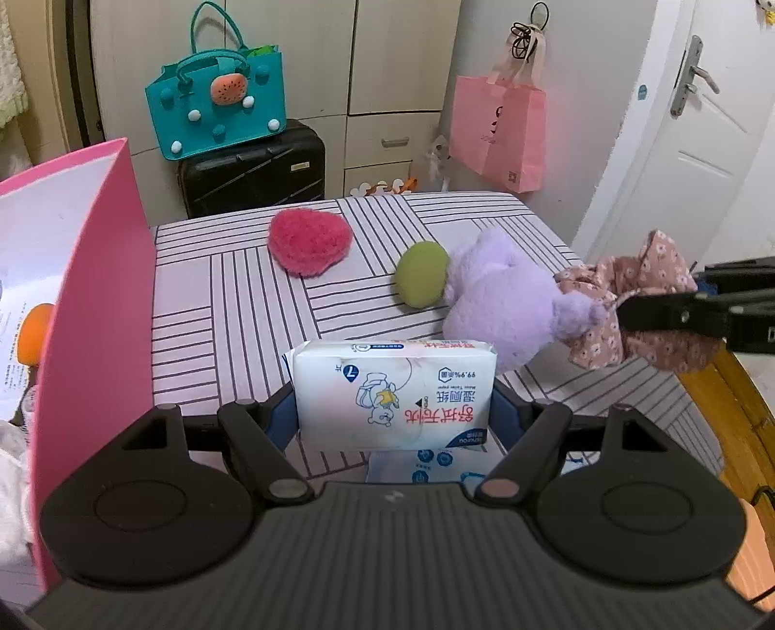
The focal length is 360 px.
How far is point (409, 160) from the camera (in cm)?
120.8
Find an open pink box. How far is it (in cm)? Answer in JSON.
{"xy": [97, 291], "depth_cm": 12.7}
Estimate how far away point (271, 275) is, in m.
0.268
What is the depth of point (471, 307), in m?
0.192
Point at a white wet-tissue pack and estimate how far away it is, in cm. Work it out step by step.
Position in the image: (395, 388)
Opposite edges: (296, 397), (490, 396)
Apparent size = √((490 - 296)² + (397 - 396)²) = 194 px
Actual size ≈ 7.3 cm
Depth = focal length × actual size / apparent size = 360 × 7.3 / 194 = 13.5 cm
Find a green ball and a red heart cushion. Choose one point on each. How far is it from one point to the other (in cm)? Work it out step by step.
Green ball: pixel (422, 274), depth ≈ 24.7 cm
Red heart cushion: pixel (310, 243), depth ≈ 25.6 cm
Difference in the image plane ≈ 8.3 cm
Depth difference = 25.6 - 24.7 = 0.9 cm
Straight-line distance = √(difference in the image plane² + depth difference²) = √(8.3² + 0.9²) = 8.3 cm
